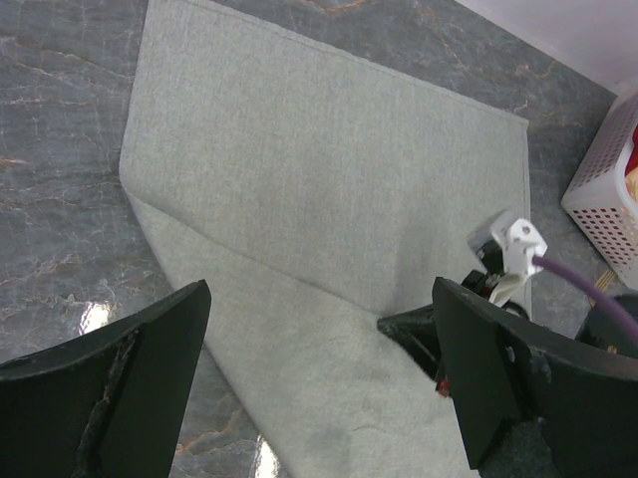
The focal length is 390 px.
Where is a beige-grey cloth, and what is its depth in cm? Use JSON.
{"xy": [302, 176], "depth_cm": 40.1}
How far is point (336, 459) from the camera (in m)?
0.37
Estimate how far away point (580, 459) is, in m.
0.07
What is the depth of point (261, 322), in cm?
36.2
